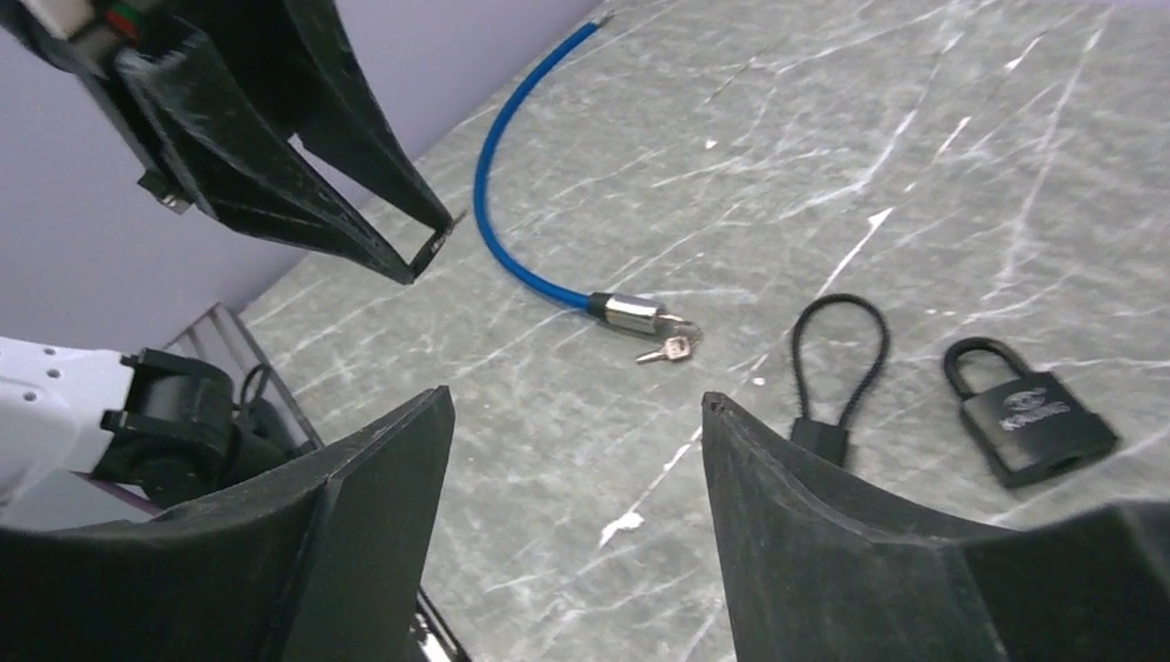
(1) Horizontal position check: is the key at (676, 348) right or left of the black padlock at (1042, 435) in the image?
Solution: left
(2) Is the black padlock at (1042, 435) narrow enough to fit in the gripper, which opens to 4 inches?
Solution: yes
